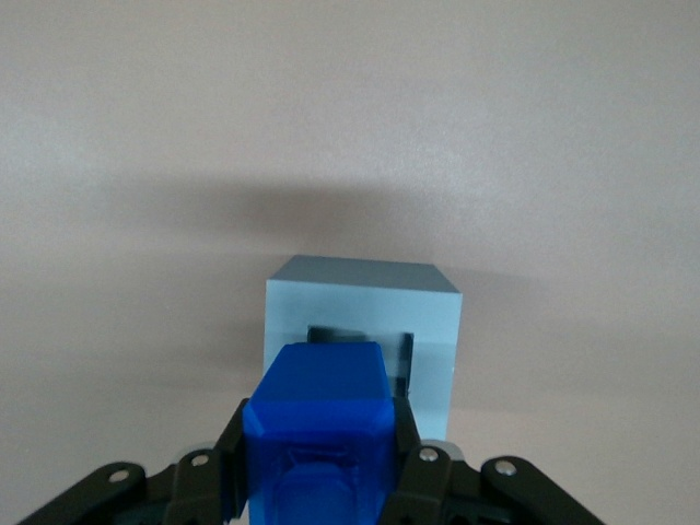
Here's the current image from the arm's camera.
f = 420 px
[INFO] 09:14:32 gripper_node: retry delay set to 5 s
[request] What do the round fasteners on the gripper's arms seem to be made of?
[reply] Metal
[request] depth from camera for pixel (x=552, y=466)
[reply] 292 mm
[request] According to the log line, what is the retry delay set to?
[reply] 5 s
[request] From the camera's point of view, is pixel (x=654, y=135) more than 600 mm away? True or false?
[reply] false
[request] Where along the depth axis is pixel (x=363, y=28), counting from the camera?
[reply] 251 mm
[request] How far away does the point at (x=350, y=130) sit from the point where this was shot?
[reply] 260 mm
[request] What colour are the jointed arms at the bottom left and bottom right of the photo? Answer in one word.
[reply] Black
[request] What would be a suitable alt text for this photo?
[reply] A robot gripper reaches towards a block with a slot in it on a plain, pale surface.
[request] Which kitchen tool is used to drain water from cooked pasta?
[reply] A colander
